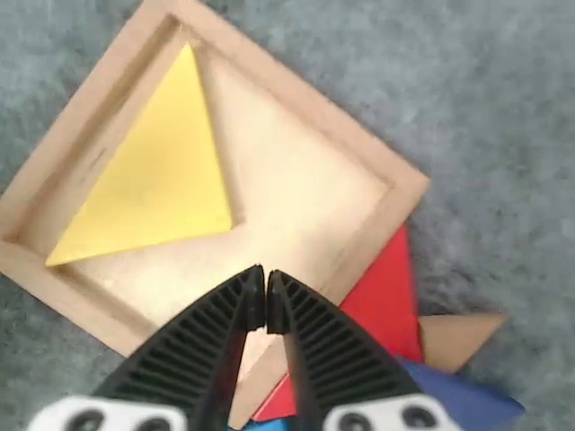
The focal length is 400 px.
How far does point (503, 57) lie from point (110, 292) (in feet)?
0.599

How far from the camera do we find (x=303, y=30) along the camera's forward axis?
0.159 metres

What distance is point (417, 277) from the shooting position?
166 millimetres

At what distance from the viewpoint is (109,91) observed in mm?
154

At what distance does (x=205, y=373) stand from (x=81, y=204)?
103mm

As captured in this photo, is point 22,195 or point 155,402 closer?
point 155,402

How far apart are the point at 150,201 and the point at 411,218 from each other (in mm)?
103

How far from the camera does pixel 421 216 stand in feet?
0.541

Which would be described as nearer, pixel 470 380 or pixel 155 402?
pixel 155 402

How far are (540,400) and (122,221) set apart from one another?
0.189 m

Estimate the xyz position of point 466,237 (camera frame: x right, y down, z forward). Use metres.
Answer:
(0.069, 0.009, 0.166)

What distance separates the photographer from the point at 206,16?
0.155m

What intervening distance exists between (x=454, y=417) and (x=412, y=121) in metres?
0.117

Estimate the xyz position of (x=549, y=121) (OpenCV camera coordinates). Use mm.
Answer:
(103, -39, 166)

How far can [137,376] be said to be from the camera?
82mm

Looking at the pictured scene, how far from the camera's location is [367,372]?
86 mm

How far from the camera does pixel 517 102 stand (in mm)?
165

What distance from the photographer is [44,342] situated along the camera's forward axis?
0.523ft

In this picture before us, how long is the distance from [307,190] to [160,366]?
9.3 centimetres

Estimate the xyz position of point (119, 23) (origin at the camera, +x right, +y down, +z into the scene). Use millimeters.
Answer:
(-67, -73, 155)

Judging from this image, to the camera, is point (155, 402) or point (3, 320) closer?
point (155, 402)
